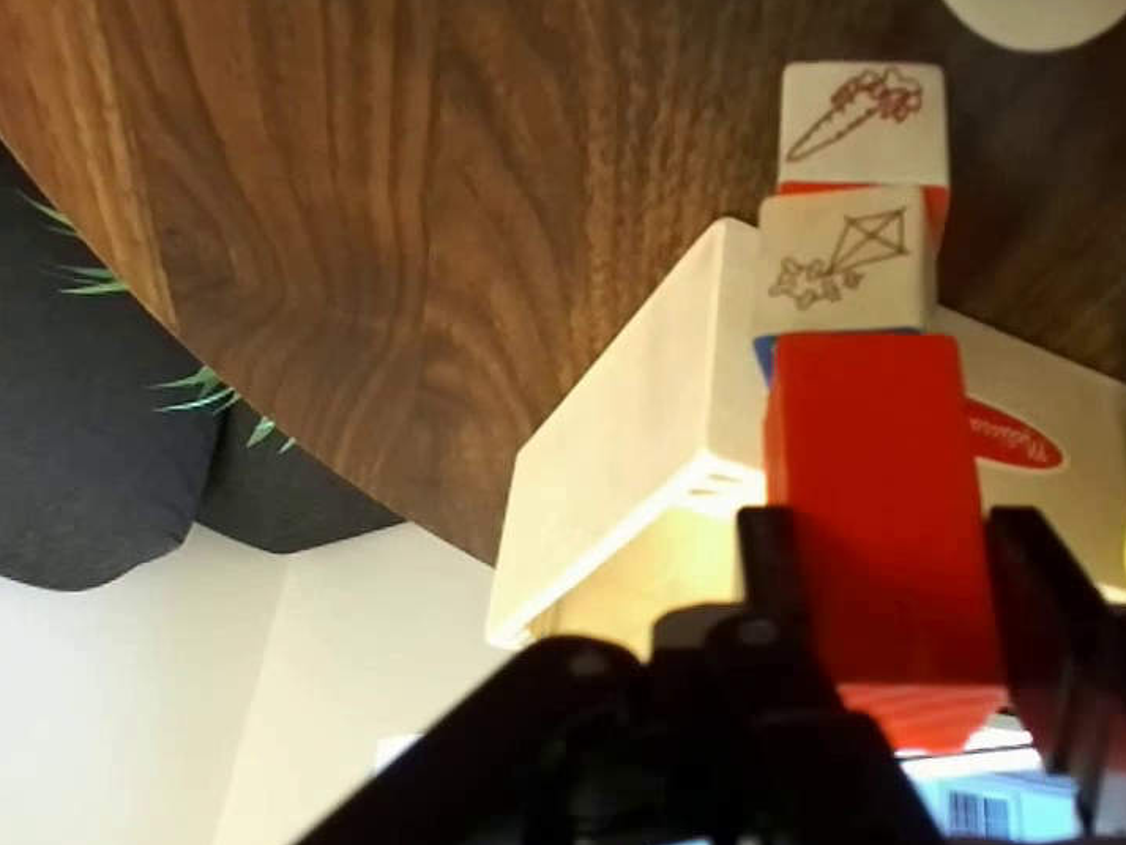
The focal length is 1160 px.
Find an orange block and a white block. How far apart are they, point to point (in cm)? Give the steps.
Orange block: pixel (866, 423), depth ≈ 17.3 cm
White block: pixel (860, 107), depth ≈ 21.0 cm
Offset across the image ≈ 5.8 cm
Depth offset = 21.0 - 17.3 = 3.7 cm
Total distance = sqrt(offset across the image^2 + depth offset^2) = sqrt(5.8^2 + 3.7^2) = 6.9 cm
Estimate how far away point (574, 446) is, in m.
0.30
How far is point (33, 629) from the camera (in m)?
1.39
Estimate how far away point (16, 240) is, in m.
1.12
